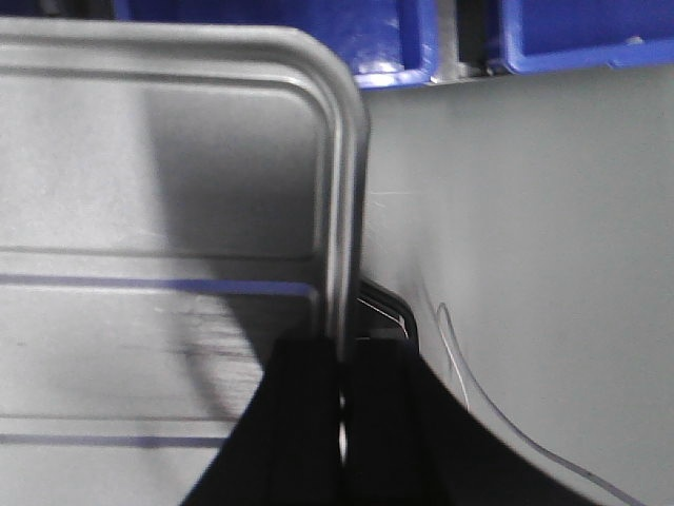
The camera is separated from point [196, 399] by 0.135 m.
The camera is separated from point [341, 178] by 0.118 m.
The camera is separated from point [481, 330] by 0.964 m.
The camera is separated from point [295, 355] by 0.108 m.
